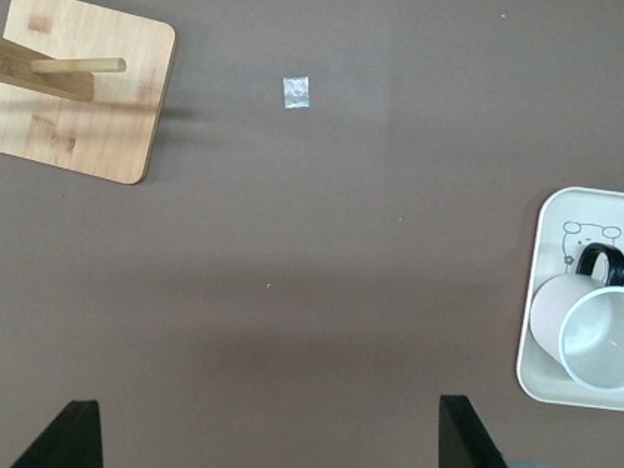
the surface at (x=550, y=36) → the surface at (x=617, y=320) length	29 cm.
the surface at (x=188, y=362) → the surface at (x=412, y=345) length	23 cm.
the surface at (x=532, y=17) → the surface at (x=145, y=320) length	49 cm.
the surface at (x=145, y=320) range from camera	58 cm.
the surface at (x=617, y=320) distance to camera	58 cm.
